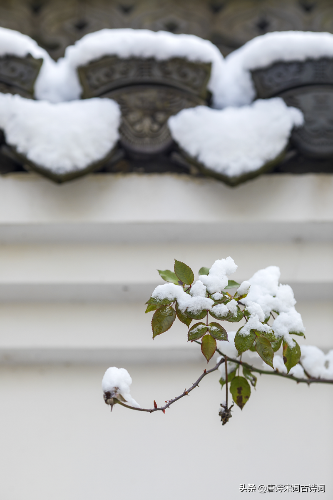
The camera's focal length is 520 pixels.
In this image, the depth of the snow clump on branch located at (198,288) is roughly 51 centimetres.
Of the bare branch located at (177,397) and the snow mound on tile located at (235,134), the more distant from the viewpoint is the snow mound on tile.
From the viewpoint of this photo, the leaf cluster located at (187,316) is 50 centimetres away.
